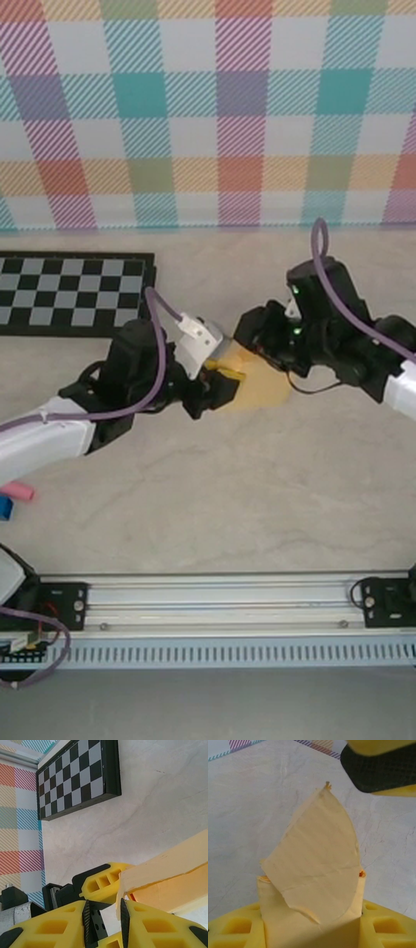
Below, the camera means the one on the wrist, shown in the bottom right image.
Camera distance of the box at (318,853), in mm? Approximately 62 mm.
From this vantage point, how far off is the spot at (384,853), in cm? That's 34.7 cm.
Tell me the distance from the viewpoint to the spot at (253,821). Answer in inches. I'd estimate 13.8 in.
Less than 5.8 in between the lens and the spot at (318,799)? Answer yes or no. yes
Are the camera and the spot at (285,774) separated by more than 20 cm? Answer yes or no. yes
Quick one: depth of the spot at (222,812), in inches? I'd say 13.9 in.
